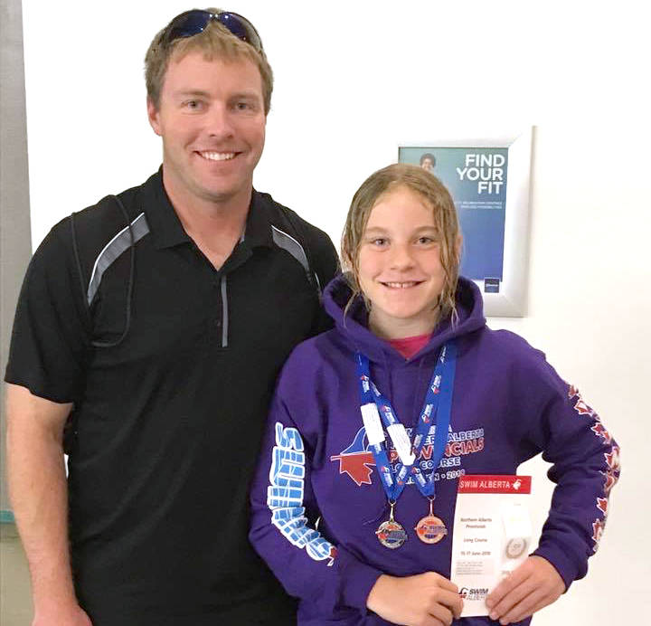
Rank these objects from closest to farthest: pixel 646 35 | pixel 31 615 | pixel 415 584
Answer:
pixel 415 584, pixel 646 35, pixel 31 615

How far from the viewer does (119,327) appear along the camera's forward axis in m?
1.21

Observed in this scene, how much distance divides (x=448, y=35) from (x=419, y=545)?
1.49m

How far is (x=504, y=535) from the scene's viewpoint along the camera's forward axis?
1.07 metres

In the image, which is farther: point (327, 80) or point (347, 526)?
point (327, 80)

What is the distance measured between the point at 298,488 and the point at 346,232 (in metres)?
0.49

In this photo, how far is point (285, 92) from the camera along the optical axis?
6.62 feet

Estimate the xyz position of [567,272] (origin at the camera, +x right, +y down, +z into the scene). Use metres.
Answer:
(0.75, -0.12, 2.01)

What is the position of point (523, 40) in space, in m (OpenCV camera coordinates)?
(0.59, -0.81, 1.94)

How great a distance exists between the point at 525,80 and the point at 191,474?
1498 millimetres

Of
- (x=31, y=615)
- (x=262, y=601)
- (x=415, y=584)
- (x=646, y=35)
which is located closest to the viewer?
(x=415, y=584)

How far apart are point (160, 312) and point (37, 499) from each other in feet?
1.40

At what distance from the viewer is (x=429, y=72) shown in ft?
6.45

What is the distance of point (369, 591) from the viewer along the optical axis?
3.62ft

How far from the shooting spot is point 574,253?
6.58 ft

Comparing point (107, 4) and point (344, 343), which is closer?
point (344, 343)

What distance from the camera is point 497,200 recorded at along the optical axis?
199cm

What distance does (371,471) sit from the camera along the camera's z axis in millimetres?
1154

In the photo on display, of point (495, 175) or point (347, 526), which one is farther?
point (495, 175)

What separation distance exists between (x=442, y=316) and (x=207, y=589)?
0.70 meters

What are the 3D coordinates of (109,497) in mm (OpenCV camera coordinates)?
(-419, 358, 1267)

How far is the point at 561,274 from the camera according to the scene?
2.02 metres

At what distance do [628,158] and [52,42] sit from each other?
5.94 feet
